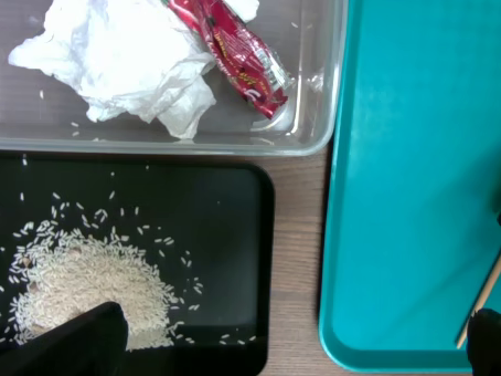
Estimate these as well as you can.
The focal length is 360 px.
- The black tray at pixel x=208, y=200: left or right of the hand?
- left
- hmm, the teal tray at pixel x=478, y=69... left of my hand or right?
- right
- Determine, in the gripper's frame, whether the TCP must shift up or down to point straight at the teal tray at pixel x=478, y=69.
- up
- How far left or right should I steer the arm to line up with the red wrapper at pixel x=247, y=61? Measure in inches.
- left 1.5 inches
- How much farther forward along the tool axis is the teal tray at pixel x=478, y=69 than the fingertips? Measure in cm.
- 26.4 centimetres
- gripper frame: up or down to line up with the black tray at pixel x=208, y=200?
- down
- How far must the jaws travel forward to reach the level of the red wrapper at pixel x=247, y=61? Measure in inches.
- 8.4 inches
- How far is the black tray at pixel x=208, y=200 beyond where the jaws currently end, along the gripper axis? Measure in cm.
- 20.7 centimetres
